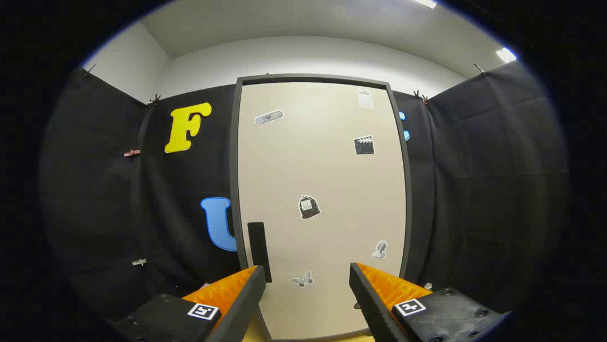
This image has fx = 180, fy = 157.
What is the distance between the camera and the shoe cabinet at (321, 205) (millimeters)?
~355 millimetres.
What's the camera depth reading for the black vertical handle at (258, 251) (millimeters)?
~333 millimetres.
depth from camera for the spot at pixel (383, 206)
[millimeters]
~356 millimetres.
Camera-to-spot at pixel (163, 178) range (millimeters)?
~810 millimetres.
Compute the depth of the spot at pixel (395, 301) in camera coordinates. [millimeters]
~69 millimetres.
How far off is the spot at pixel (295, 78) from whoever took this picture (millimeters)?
~401 millimetres.
